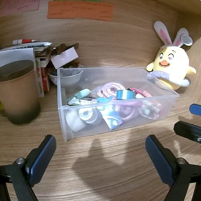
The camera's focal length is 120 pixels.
The camera is separated from the brown lidded mug @ (16, 92) by 17.1 cm.
The distance of the spot at pixel (183, 30) from the small white bowl @ (67, 76) is about 48.6 cm.
The camera is separated from the small white bowl @ (67, 76) by 29.4 cm.
Straight-line distance, the brown lidded mug @ (16, 92) to the spot at pixel (52, 95): 14.2 cm.
Depth comparison of the spot at pixel (183, 30) and the spot at pixel (186, 142): the farther is the spot at pixel (183, 30).
